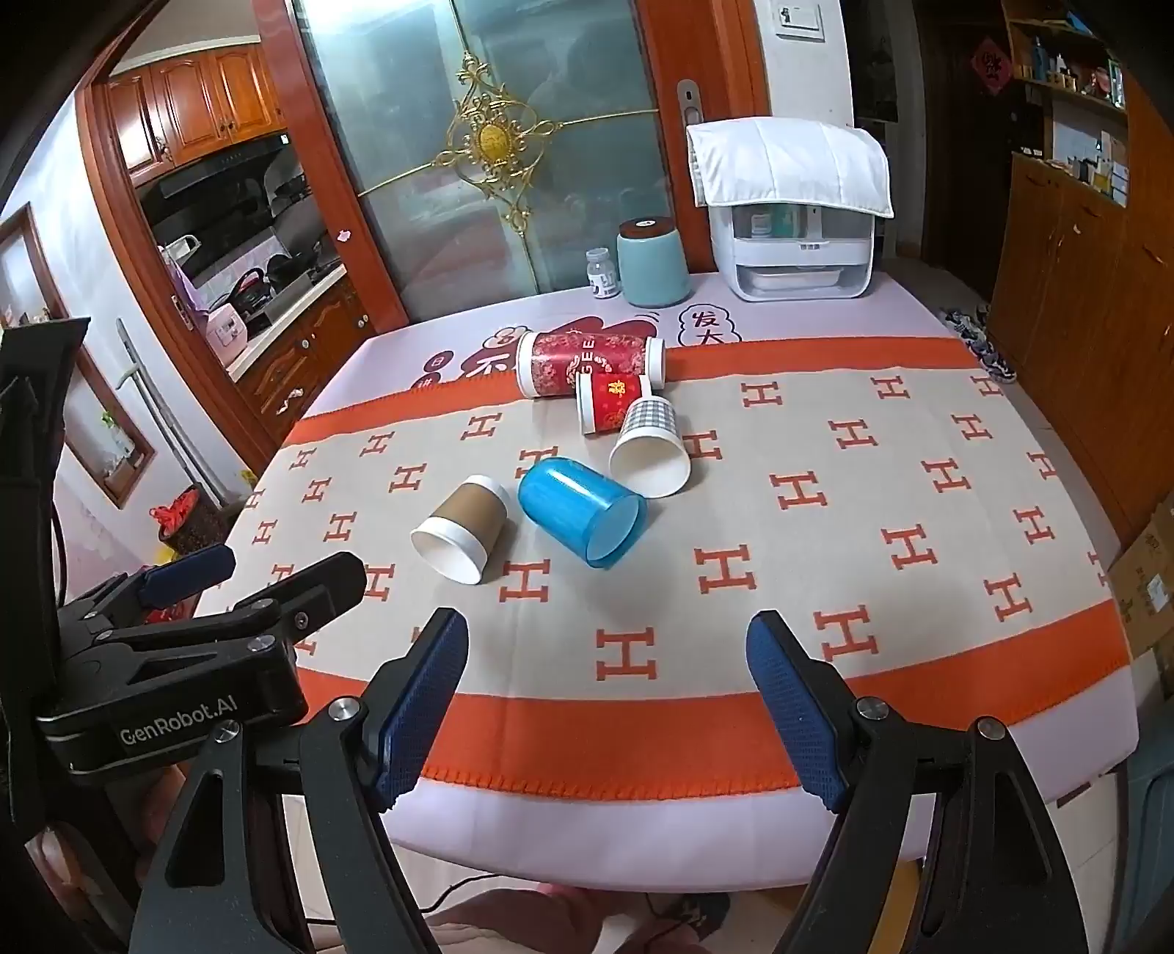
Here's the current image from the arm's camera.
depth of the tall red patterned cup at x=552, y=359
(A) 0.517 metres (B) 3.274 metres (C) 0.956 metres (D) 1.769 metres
A

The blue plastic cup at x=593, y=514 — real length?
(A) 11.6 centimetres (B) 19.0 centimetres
A

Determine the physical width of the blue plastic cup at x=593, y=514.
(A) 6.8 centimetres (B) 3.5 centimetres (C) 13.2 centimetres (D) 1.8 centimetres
A

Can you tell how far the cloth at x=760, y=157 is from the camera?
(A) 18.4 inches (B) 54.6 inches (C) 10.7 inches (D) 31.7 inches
A

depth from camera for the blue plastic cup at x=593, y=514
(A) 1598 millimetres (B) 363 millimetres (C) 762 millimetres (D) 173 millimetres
B

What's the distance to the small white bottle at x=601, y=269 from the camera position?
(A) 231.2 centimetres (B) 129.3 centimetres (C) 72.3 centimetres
C

